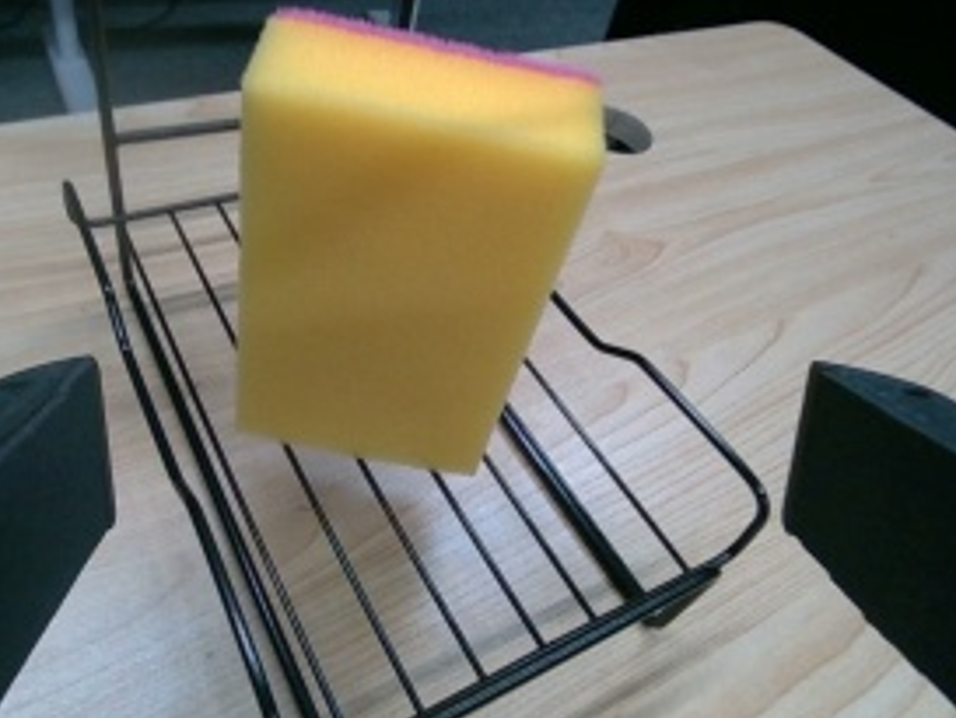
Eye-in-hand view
Would you say the yellow foam sponge is wider than 1 in? yes
Which has the larger distance to the camera, the yellow foam sponge or the rack at [428, 583]? The rack sits farther back.
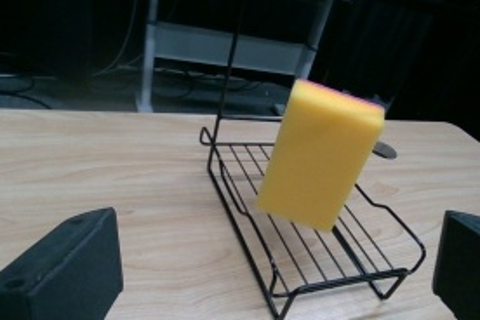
Which has the larger distance to the camera, the rack at [306, 261] or the yellow foam sponge? The rack sits farther back.
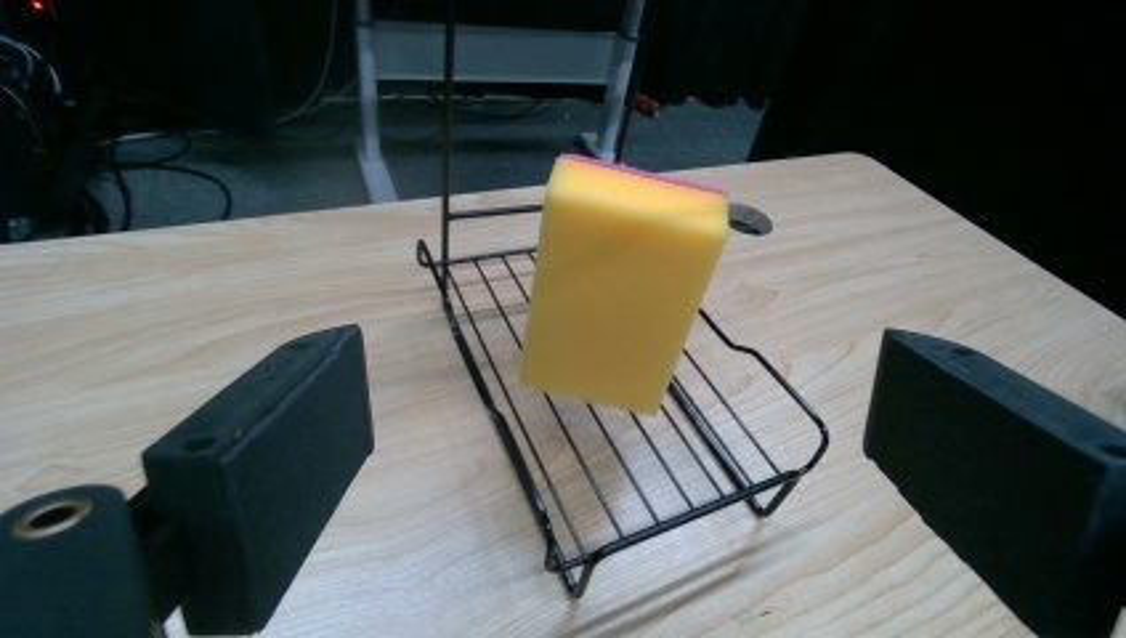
Which has the larger distance to the camera, the rack at [622, 474] or the yellow foam sponge? The rack sits farther back.
